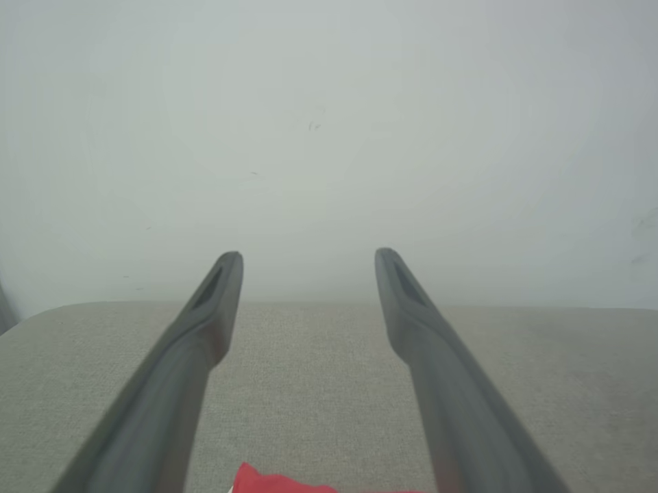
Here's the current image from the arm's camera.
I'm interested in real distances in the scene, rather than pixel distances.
measured distance the spot at pixel <606, 77> to the spot at pixel <482, 259>:
16.1 inches
depth at the spot at pixel <501, 333>:
18.4 inches
the spot at pixel <404, 161> depth from viewpoint:
25.1 inches
